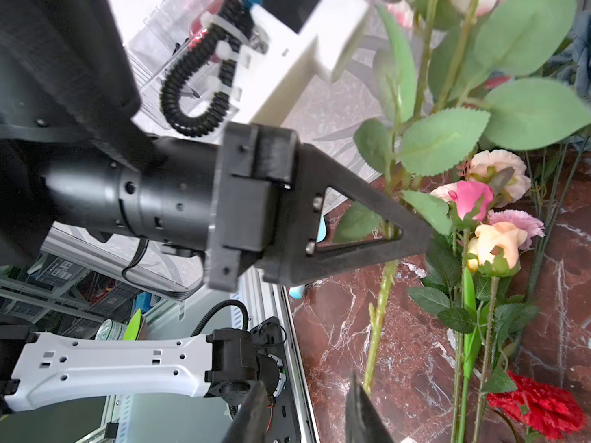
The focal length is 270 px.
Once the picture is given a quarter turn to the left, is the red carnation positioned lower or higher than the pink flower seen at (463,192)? higher
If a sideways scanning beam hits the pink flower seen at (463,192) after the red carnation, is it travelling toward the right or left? left
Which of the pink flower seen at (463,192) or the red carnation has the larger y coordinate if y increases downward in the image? the red carnation
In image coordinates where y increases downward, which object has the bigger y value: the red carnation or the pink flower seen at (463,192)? the red carnation
